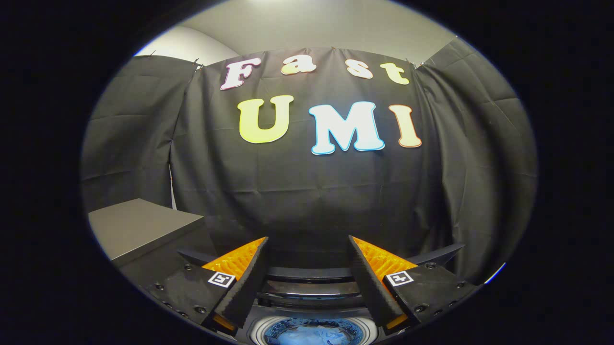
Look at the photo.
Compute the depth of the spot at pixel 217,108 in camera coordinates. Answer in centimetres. About 74.7 centimetres from the camera.
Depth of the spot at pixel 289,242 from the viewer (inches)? Approximately 30.1 inches.
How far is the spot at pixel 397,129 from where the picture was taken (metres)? 0.715 metres.
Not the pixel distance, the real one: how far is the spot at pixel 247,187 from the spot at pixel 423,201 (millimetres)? The distance is about 974 millimetres.
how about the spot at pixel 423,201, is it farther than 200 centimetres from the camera no
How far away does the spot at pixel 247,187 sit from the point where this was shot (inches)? Its depth is about 30.4 inches.
